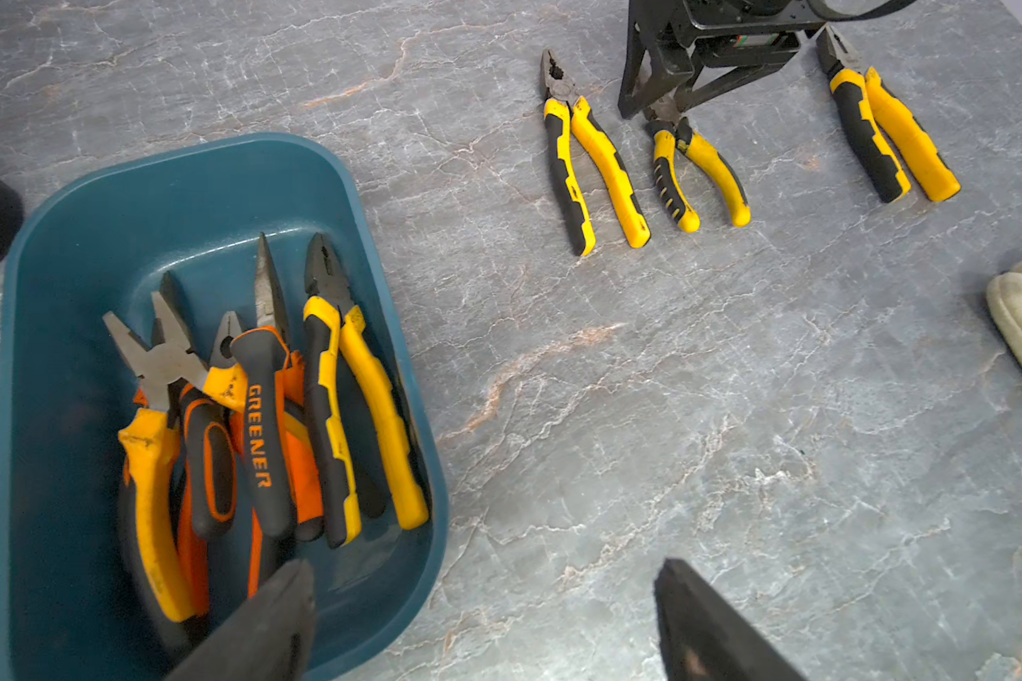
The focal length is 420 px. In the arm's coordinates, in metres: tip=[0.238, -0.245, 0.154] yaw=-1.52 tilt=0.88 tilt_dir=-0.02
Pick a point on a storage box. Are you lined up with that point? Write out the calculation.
Storage box: pixel (82, 253)
Spot straight below the gripper: (455, 557)
Error right in the image ≈ -0.204 m
Error up in the image ≈ 0.140 m
Image right, in the arm's axes = (cos(yaw), sin(yaw)) = (cos(-1.52), sin(-1.52)) = (0.051, -0.999)
Image up, in the arm's axes = (-sin(yaw), cos(yaw)) = (0.999, 0.051)
Move = error right · image right + error up · image up = -0.204 · (0.051, -0.999) + 0.140 · (0.999, 0.051) = (0.129, 0.211) m
Goal = tip + move = (0.238, -0.245) + (0.129, 0.211) = (0.367, -0.034) m
Length of the move = √(0.129² + 0.211²) = 0.247 m
Lined up (within 0.02 m)? 0.247 ≥ 0.02, so no
